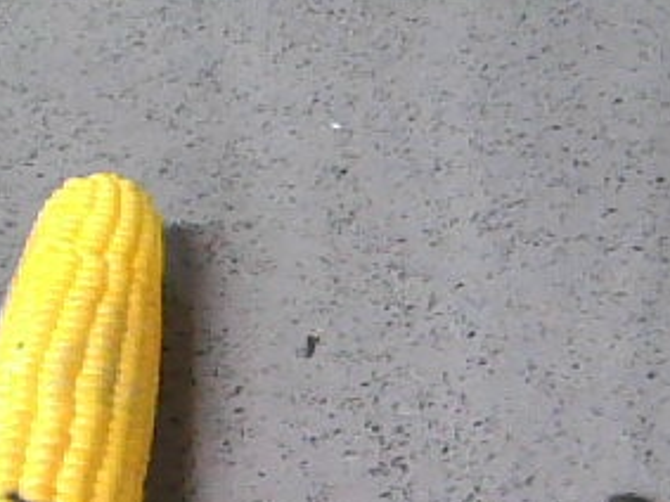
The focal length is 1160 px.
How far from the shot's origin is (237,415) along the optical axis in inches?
13.38

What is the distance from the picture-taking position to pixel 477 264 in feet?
1.203

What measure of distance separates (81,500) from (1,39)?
25.6 cm

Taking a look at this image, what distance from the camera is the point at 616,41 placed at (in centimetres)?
42.7

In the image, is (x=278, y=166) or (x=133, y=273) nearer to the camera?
(x=133, y=273)

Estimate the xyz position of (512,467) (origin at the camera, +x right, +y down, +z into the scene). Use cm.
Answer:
(4.9, 6.0, 31.8)

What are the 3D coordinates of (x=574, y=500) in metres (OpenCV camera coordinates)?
(0.064, 0.067, 0.310)

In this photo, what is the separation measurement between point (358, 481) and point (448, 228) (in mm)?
97

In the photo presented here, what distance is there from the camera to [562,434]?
32.4 cm

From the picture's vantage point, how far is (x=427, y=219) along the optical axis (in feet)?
1.253

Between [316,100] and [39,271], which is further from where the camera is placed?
[316,100]

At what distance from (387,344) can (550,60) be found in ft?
0.450

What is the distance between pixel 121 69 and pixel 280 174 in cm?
9.1

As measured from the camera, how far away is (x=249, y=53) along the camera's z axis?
1.472ft

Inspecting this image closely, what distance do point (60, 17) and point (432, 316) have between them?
0.725 ft

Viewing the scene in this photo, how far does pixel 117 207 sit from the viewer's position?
346mm

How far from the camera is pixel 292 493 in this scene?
0.321m

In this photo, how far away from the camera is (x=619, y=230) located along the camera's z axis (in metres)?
0.369

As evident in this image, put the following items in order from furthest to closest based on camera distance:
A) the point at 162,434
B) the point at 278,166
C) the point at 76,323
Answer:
the point at 278,166 → the point at 162,434 → the point at 76,323

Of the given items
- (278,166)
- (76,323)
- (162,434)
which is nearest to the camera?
(76,323)

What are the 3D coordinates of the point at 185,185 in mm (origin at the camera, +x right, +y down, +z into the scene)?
(-52, -23, 406)

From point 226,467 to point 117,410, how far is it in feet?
0.145
